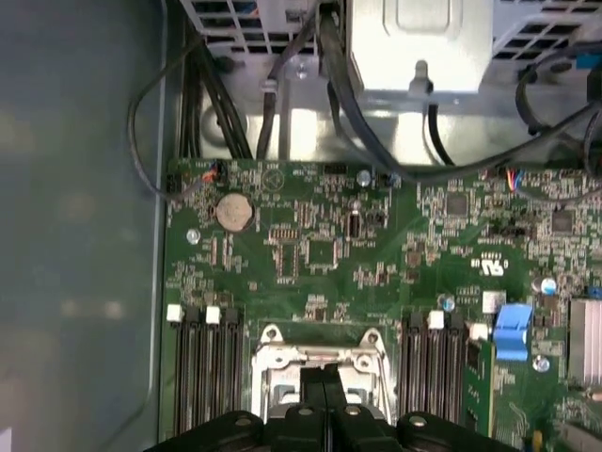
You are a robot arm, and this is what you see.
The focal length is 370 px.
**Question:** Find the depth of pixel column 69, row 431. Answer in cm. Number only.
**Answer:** 13.5

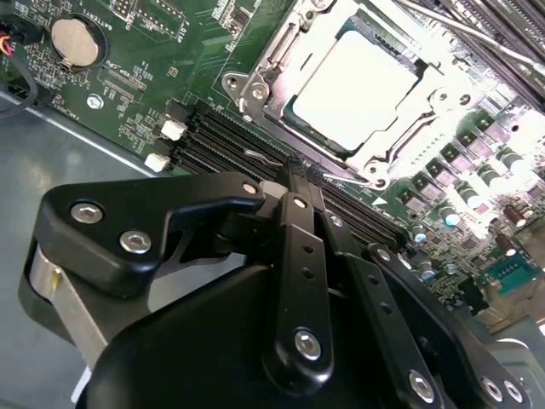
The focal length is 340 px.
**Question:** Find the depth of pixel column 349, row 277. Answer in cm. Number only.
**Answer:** 9.3

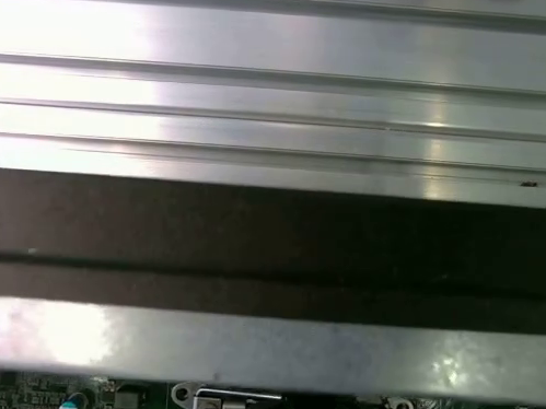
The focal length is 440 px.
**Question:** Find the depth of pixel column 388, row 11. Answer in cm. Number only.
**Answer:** 22.2

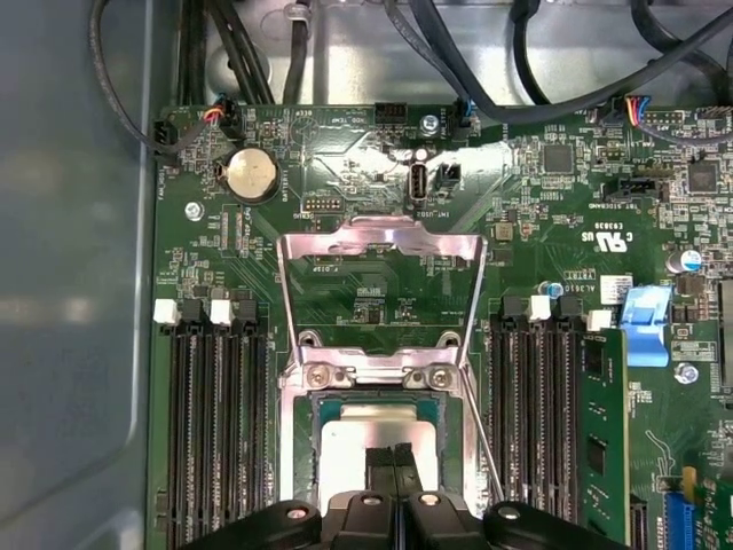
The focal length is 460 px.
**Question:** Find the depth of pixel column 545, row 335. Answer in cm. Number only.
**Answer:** 17.2

